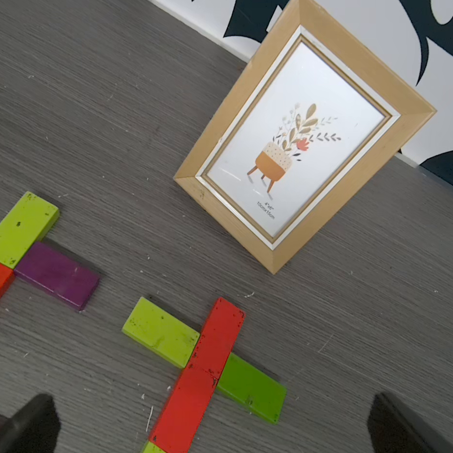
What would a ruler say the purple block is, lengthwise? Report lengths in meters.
0.060 meters

